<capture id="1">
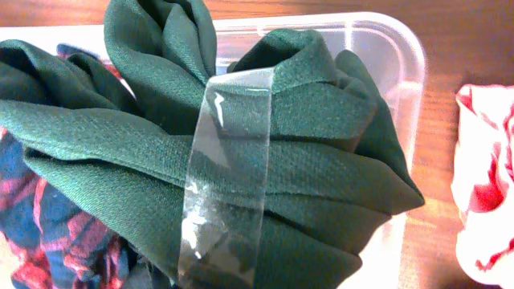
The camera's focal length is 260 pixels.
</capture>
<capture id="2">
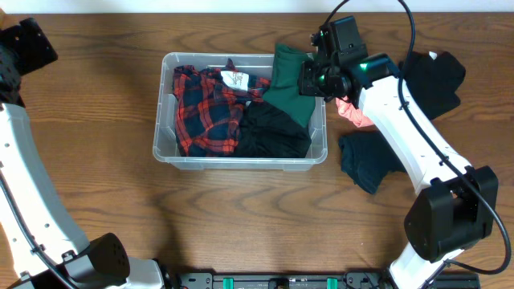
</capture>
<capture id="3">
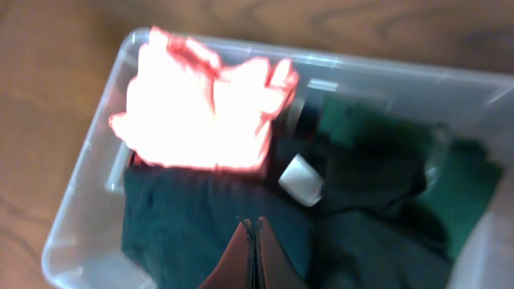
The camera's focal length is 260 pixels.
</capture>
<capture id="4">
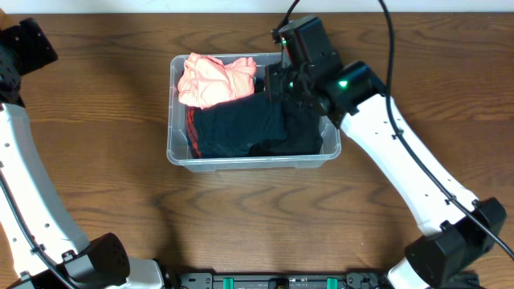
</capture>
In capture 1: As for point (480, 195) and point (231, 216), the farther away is point (480, 195).
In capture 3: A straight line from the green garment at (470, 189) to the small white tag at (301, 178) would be 129 mm long.
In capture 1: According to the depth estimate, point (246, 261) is 80 mm from the camera.
